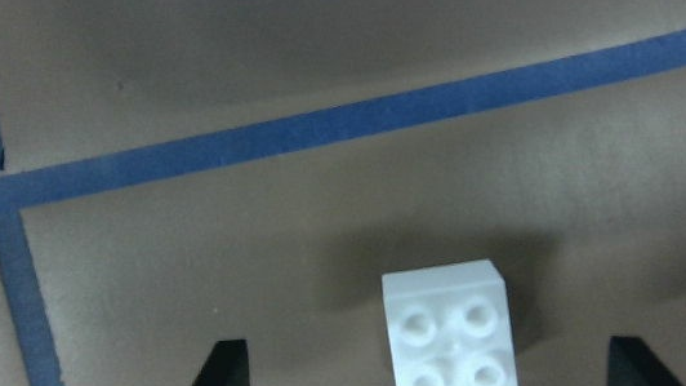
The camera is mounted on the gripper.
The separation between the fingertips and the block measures 6 mm.
